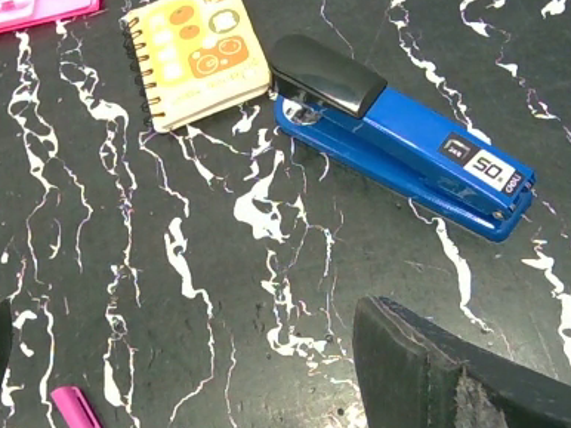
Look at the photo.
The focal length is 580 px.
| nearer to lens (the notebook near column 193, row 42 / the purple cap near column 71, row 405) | the purple cap |
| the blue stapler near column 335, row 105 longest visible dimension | 14.5 cm |
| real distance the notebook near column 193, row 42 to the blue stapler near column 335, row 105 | 13.9 cm |
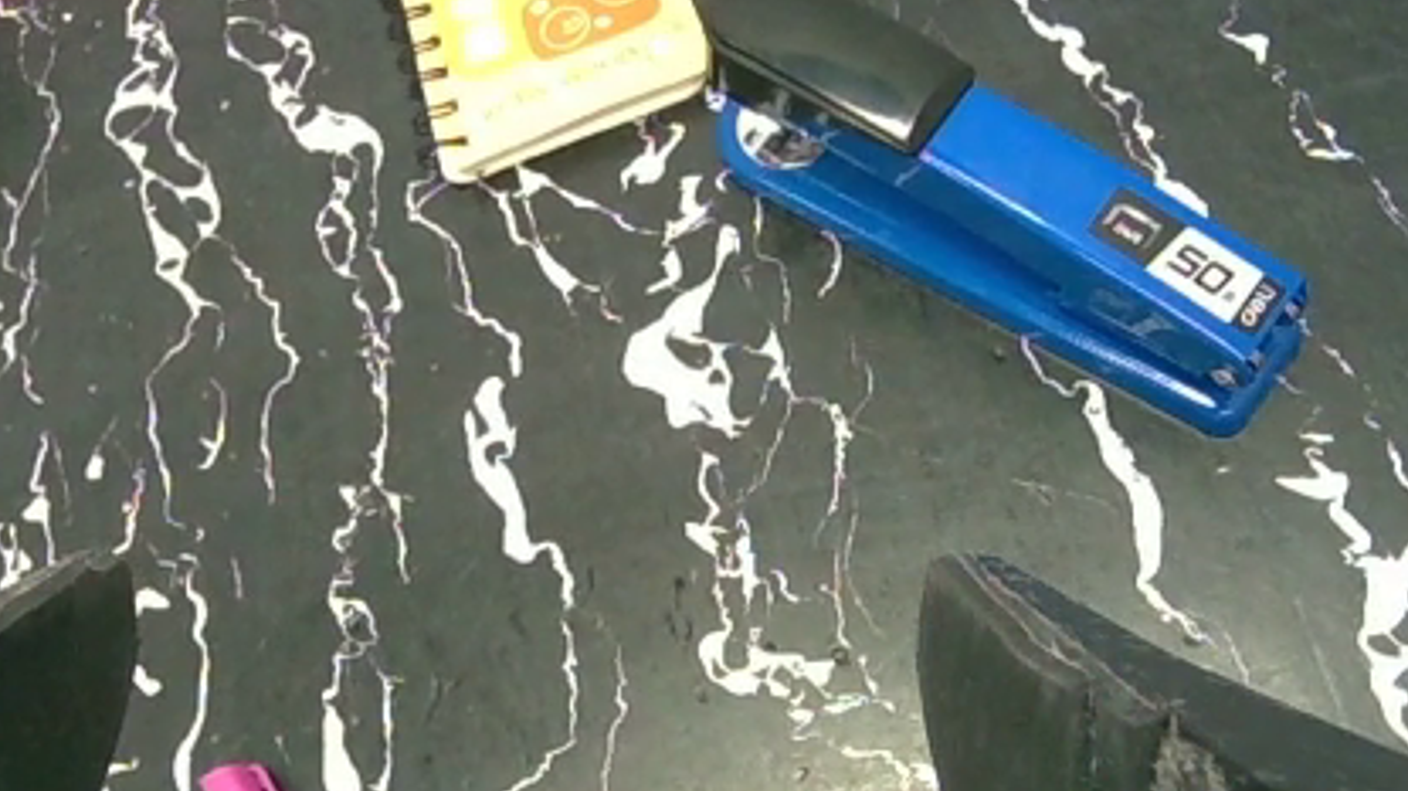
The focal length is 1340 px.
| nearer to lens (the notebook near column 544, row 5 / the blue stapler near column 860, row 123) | the blue stapler |
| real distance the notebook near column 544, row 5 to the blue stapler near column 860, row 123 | 13.0 cm |
